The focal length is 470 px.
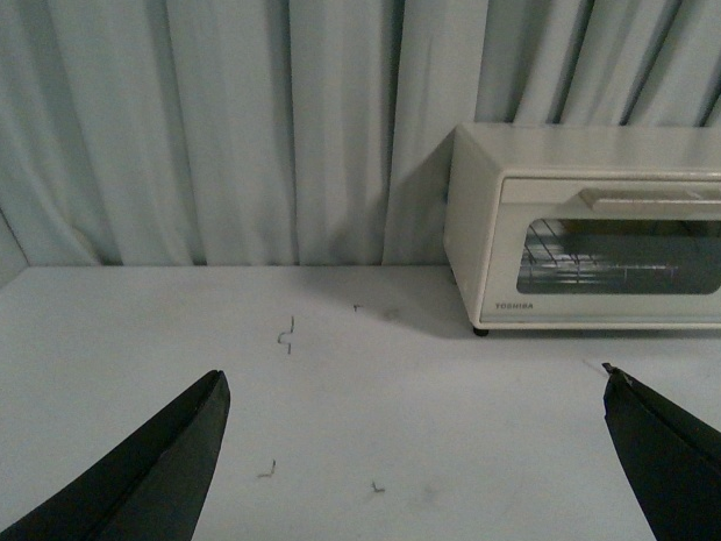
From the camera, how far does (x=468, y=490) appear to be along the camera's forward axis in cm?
36.4

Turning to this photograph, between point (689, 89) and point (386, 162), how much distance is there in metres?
0.37

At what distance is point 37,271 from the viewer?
65.0 centimetres

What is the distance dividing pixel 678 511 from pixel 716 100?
26.44 inches

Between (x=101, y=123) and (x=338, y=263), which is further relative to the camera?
(x=338, y=263)

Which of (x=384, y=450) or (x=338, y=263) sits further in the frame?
(x=338, y=263)

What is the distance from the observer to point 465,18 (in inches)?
19.58

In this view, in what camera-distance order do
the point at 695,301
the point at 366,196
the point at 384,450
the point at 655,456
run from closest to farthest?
1. the point at 655,456
2. the point at 384,450
3. the point at 695,301
4. the point at 366,196

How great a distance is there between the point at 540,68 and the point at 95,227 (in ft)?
1.98

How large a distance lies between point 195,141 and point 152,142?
0.05 meters

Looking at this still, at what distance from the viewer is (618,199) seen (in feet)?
1.34

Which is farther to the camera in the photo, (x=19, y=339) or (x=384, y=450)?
(x=19, y=339)

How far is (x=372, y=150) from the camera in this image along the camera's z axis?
58.0 centimetres

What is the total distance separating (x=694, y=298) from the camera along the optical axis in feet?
1.63

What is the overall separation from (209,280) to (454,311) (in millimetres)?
333

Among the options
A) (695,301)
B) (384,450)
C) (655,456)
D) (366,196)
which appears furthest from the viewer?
(366,196)

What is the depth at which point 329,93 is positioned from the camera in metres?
0.54

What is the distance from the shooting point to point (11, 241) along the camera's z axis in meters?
0.62

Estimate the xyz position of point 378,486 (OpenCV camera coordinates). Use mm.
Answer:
(14, 172, 366)

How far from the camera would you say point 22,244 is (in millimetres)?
632

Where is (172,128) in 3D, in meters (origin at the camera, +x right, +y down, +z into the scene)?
(-0.226, -0.171, 0.560)

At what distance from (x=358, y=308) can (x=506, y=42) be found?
14.12 inches

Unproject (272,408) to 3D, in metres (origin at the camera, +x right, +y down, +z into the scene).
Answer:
(-0.083, 0.131, 0.439)
